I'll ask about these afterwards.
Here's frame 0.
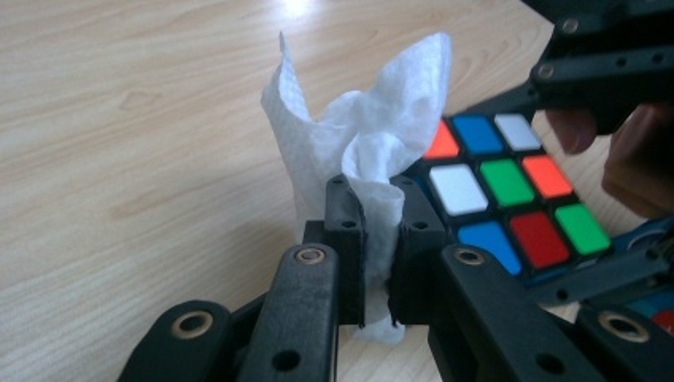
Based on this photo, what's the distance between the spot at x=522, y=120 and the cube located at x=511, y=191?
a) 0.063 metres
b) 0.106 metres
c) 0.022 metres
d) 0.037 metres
d)
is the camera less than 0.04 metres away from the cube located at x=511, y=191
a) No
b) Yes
a)
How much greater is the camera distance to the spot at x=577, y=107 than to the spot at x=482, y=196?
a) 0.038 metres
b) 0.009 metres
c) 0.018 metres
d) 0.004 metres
a)
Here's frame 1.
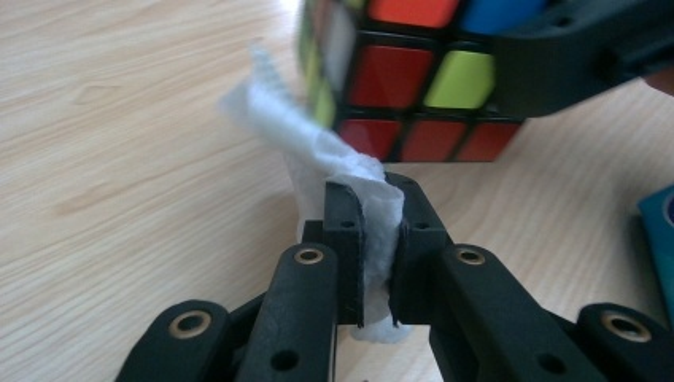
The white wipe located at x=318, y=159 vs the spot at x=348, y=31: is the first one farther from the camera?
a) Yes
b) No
a)
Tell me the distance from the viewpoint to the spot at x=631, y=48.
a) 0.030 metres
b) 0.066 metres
b)
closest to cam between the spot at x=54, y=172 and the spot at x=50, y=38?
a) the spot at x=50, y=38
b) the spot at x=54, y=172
b)
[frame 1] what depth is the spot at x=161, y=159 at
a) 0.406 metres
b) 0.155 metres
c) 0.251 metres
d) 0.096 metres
b)
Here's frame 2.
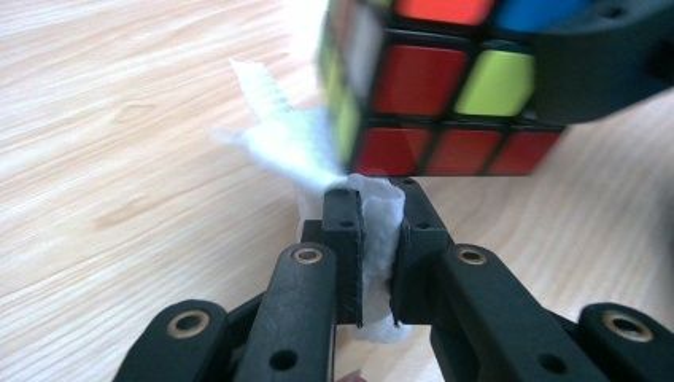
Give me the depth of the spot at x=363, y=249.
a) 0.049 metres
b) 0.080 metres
b)
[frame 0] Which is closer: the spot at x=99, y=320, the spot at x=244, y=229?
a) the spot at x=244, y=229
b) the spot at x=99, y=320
b)
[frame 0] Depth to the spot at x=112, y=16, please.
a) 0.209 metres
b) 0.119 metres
a)
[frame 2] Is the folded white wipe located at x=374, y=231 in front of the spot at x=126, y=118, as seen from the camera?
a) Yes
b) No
a)
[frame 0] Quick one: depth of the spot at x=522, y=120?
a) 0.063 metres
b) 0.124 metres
b)
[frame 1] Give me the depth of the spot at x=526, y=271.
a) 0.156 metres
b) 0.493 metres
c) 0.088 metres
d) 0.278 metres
a)
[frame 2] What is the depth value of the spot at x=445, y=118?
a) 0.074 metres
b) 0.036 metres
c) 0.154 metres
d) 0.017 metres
a)
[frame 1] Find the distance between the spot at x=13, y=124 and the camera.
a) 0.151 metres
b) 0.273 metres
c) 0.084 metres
a)
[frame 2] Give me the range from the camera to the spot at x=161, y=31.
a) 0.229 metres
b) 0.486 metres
a)
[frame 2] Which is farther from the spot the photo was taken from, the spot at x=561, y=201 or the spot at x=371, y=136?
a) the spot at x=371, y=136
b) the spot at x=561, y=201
b)
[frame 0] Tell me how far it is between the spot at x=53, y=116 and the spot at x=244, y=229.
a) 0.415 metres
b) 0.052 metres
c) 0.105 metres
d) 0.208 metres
c)
